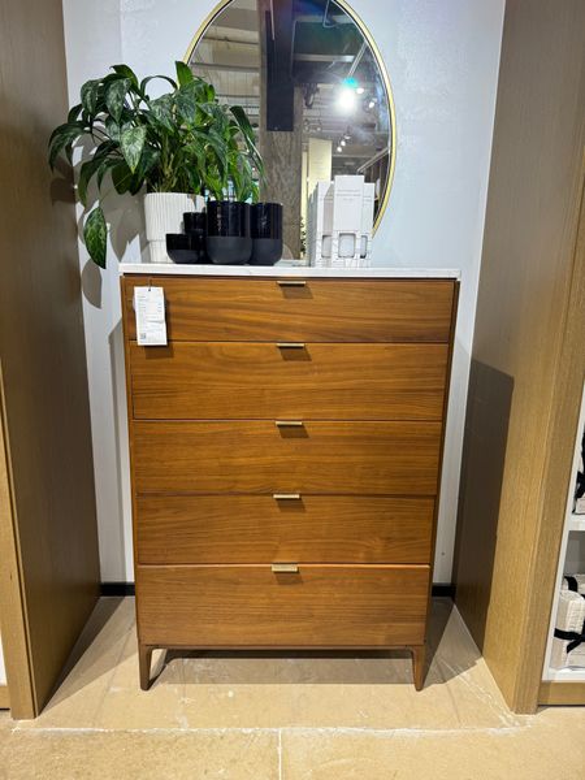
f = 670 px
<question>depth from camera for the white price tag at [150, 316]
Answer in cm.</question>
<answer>174.5 cm from the camera.</answer>
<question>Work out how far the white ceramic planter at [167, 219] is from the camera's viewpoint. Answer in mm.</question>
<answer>Roughly 1981 mm.</answer>
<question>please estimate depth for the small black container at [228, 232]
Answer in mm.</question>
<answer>Estimated at 1858 mm.</answer>
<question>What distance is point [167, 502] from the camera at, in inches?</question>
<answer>74.6 in from the camera.</answer>
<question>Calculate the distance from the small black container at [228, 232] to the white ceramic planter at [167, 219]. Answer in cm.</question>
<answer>Approximately 23.8 cm.</answer>
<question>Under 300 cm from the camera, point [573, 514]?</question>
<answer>yes</answer>
